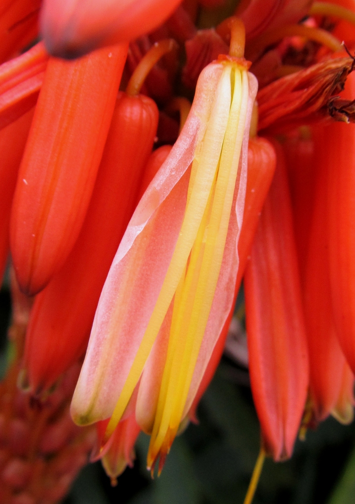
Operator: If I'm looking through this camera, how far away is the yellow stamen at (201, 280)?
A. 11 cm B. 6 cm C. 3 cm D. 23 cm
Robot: B.
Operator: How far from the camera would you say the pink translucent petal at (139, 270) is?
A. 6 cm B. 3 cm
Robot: A.
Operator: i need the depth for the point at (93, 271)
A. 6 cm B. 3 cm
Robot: A.
